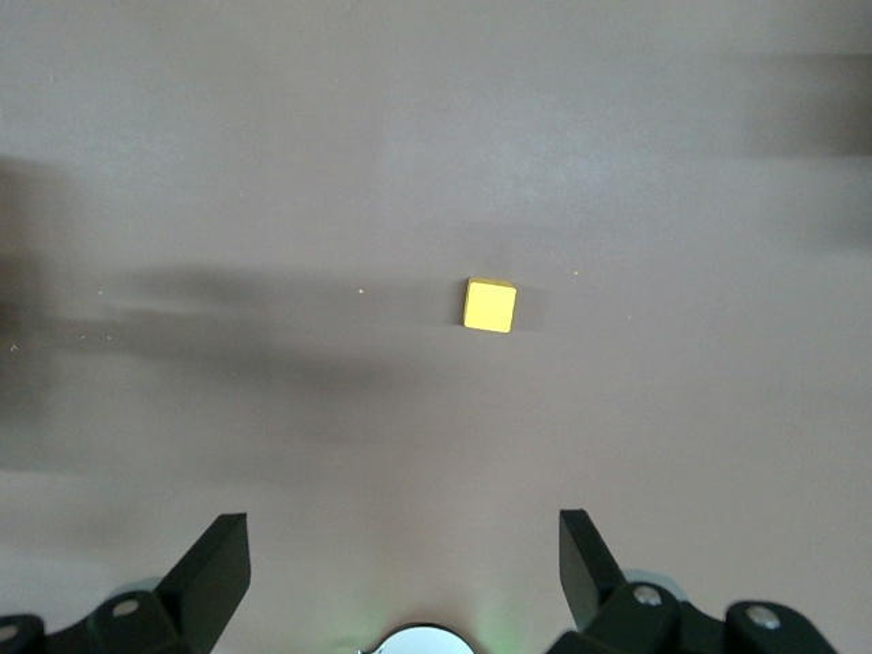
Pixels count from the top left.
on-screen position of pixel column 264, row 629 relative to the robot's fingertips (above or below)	below
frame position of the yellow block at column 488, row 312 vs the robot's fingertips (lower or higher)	higher
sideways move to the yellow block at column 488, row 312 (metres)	right by 0.068
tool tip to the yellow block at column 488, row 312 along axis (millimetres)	412
